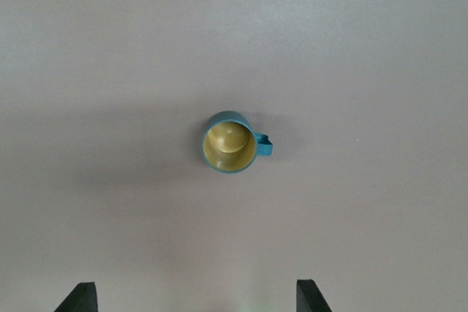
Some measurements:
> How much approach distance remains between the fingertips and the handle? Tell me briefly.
About 35.6 centimetres, forward only.
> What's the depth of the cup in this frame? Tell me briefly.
It's roughly 59.0 centimetres from the lens.
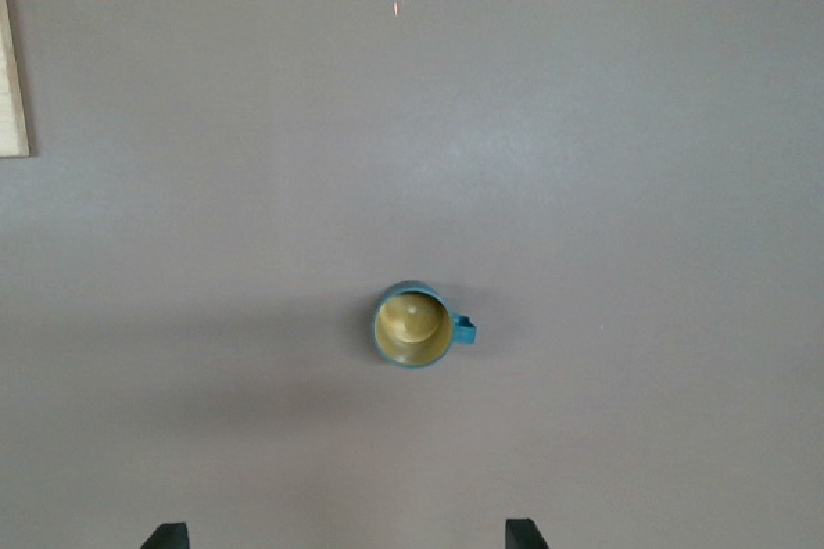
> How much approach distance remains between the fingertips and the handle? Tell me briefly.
About 39.1 centimetres, forward only.
